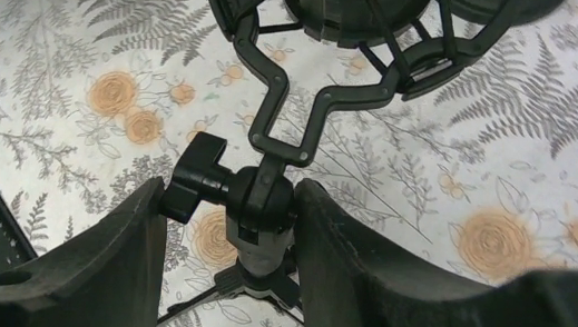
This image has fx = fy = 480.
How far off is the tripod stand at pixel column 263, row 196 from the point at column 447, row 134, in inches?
The straight-line distance between the point at column 447, row 134 and the tripod stand at pixel column 263, row 196 is 9.7 in.
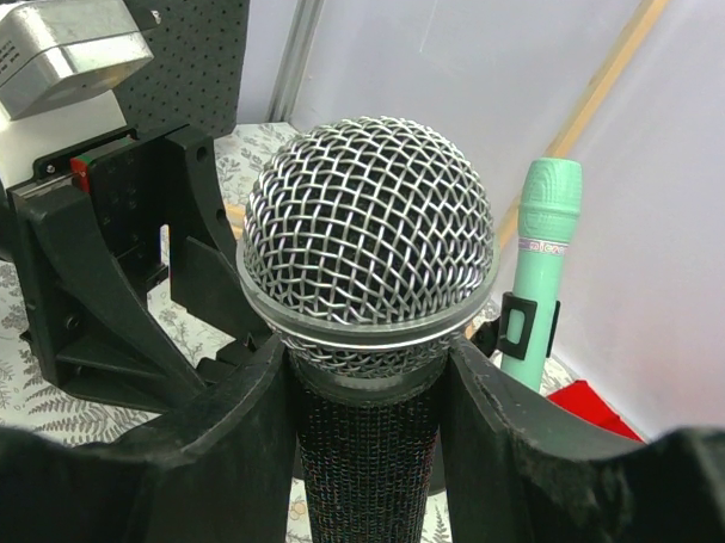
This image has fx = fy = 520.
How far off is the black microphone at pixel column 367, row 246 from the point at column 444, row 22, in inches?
The straight-line distance between the point at column 444, row 22 and the black microphone at pixel column 367, row 246 is 29.0 in.
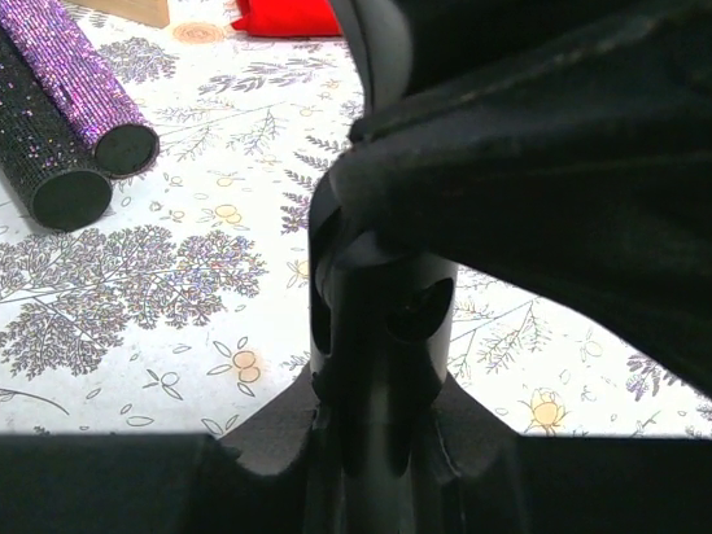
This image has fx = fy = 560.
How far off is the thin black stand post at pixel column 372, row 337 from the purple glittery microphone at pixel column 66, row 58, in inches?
The straight-line distance between the purple glittery microphone at pixel column 66, row 58 and the thin black stand post at pixel column 372, row 337 is 12.7 in.
